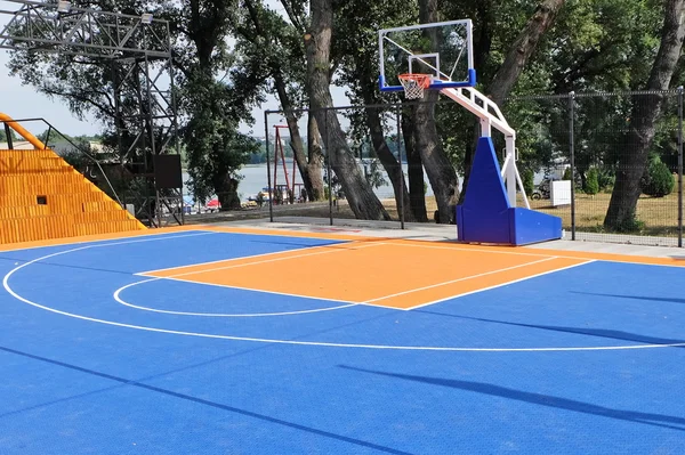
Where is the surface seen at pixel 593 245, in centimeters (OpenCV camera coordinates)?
(454, 33, 1399)

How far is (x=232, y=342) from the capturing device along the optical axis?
7.89 metres

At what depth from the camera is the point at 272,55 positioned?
29875mm

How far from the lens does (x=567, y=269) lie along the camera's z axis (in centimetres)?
1164

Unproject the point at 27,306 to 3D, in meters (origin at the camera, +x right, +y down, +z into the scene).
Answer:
(-4.23, 1.06, 10.39)

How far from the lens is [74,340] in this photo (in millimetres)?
8320

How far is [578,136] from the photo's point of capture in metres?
22.0

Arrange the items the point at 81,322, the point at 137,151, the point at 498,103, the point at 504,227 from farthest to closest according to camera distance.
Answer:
the point at 137,151, the point at 498,103, the point at 504,227, the point at 81,322

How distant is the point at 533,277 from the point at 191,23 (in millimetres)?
22411

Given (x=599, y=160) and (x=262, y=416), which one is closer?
(x=262, y=416)

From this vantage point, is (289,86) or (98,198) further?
(289,86)

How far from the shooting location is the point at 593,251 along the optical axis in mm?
13359

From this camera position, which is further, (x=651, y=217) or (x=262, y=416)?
(x=651, y=217)

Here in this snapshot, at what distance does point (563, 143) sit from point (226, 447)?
1860 centimetres

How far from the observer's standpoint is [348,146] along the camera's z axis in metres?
22.9

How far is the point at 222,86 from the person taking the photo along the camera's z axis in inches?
1148

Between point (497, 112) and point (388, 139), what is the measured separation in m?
11.9

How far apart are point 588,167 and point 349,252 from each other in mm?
10653

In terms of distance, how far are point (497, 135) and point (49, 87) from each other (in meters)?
17.9

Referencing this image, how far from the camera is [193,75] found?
2873 cm

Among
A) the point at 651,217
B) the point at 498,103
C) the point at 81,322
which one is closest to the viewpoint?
the point at 81,322

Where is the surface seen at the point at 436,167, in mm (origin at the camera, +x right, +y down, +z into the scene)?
(2575, -1654, 21125)

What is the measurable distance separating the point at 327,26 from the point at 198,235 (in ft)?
23.5
